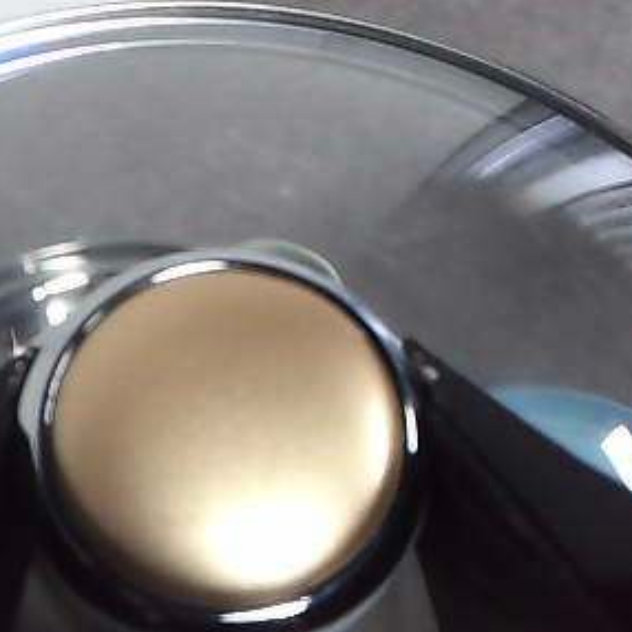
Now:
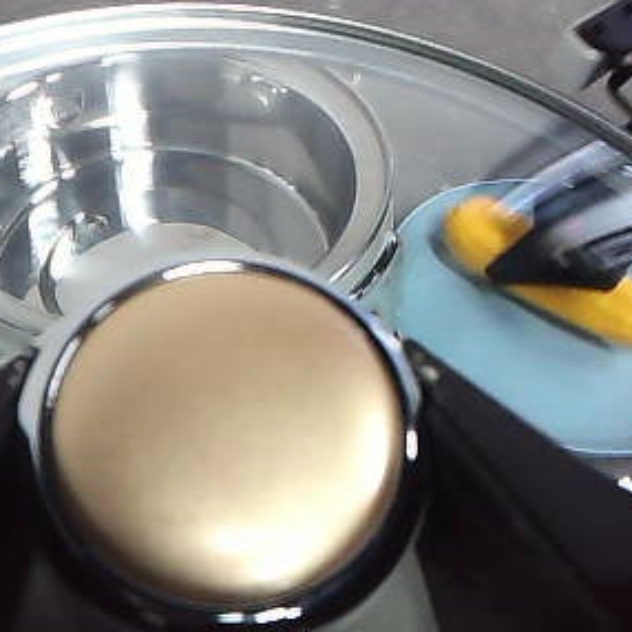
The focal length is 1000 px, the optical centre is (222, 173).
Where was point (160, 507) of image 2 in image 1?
moved
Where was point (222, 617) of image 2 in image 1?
moved
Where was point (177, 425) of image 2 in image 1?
moved
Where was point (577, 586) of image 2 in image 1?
on the gripper
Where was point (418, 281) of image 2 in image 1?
hidden
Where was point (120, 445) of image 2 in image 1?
moved
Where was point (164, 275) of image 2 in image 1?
moved
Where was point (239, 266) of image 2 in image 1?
moved
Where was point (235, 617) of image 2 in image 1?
moved
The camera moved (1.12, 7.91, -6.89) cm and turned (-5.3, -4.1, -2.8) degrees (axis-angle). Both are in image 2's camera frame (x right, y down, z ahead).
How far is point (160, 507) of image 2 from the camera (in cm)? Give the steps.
Same point in image 1: it moved, so can't triangulate
Depth ≈ 9.4 cm
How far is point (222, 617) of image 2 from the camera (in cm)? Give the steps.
Same point in image 1: it moved, so can't triangulate
Depth ≈ 8.8 cm
